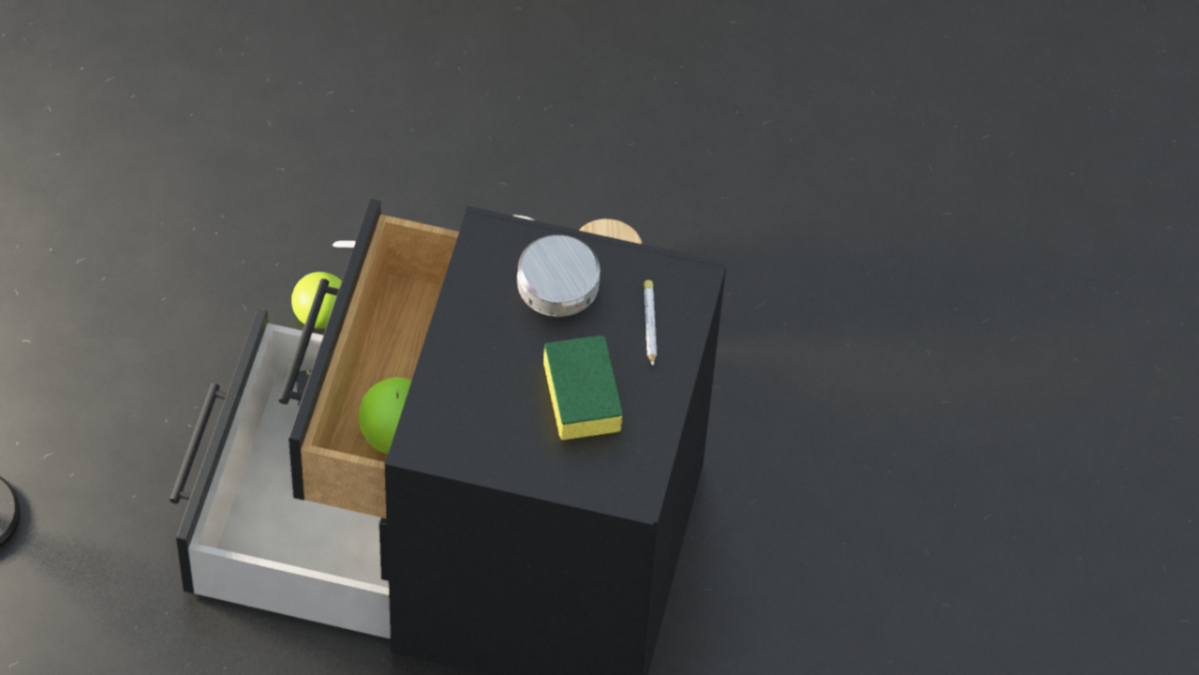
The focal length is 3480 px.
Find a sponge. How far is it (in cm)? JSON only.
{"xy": [583, 387], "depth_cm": 353.3}
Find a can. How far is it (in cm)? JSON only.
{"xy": [558, 276], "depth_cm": 360.7}
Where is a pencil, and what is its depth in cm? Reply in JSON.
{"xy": [650, 321], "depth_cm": 361.2}
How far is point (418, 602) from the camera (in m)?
3.748
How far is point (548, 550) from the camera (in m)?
3.586
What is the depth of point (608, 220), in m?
4.019
